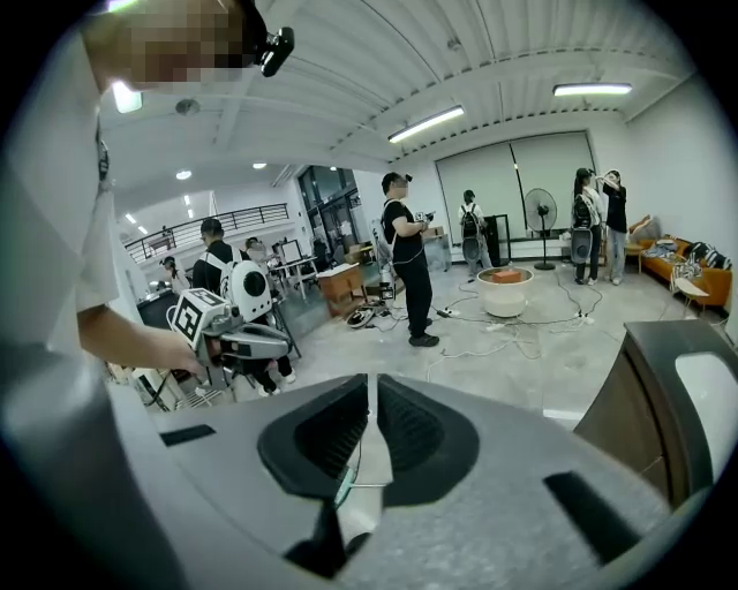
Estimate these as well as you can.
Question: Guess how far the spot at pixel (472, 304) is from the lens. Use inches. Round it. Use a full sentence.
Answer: From where the picture was taken, the spot at pixel (472, 304) is about 86 in away.

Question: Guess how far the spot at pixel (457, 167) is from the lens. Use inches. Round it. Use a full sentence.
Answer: From where the picture was taken, the spot at pixel (457, 167) is about 136 in away.

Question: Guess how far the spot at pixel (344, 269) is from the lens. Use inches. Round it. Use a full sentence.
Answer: From where the picture was taken, the spot at pixel (344, 269) is about 111 in away.

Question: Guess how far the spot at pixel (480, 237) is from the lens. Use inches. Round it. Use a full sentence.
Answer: From where the picture was taken, the spot at pixel (480, 237) is about 117 in away.

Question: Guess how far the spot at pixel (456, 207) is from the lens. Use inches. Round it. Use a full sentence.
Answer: From where the picture was taken, the spot at pixel (456, 207) is about 153 in away.

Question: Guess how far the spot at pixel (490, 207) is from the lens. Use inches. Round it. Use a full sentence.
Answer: From where the picture was taken, the spot at pixel (490, 207) is about 133 in away.

